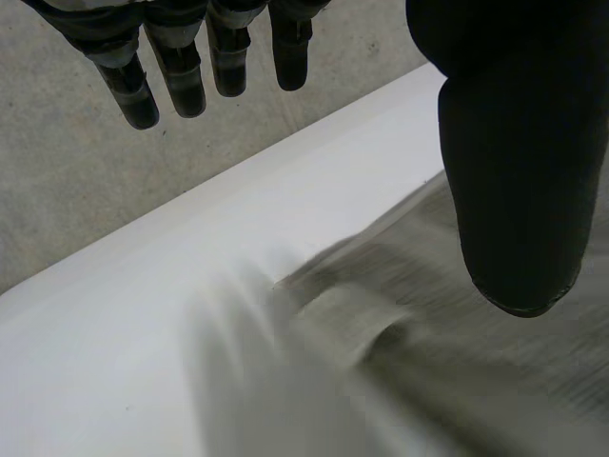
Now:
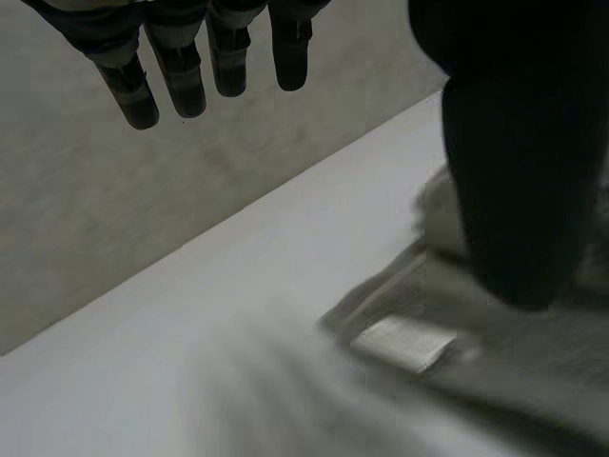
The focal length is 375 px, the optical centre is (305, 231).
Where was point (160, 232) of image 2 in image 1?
[228, 142]
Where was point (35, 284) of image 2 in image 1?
[114, 182]
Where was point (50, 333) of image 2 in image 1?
[128, 229]
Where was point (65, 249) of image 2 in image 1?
[140, 151]
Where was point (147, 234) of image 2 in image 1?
[215, 143]
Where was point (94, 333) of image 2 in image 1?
[170, 229]
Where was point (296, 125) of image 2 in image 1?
[370, 39]
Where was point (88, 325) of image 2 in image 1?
[163, 223]
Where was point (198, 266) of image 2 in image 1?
[267, 174]
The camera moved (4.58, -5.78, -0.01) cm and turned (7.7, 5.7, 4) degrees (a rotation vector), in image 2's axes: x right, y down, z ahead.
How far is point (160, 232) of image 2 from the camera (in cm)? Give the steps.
Match in image 1: (228, 142)
Lens distortion: small
Without the rotation = (228, 142) rotated by (-7.7, -5.7, -4) degrees = (186, 199)
Parallax in y = 199 - 232 = -33 px
Pixels from centre = 199 - 231 = -32 px
Depth = (focal length * move down - pixels from centre * move ahead) / parallax = (375 * (-5.78) - (-32) * (-0.01)) / (-33) = (-2167.5 - 0.32) / (-33) = -2167.82 / (-33) = 65.7 cm
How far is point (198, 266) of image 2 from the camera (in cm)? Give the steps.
Match in image 1: (267, 174)
Lens distortion: small
Without the rotation = (267, 174) rotated by (-7.7, -5.7, -4) degrees = (227, 228)
Parallax in y = 228 - 266 = -38 px
Pixels from centre = 228 - 231 = -3 px
Depth = (focal length * move down - pixels from centre * move ahead) / parallax = (375 * (-5.78) - (-3) * (-0.01)) / (-38) = (-2167.5 - 0.03) / (-38) = -2167.53 / (-38) = 57.0 cm
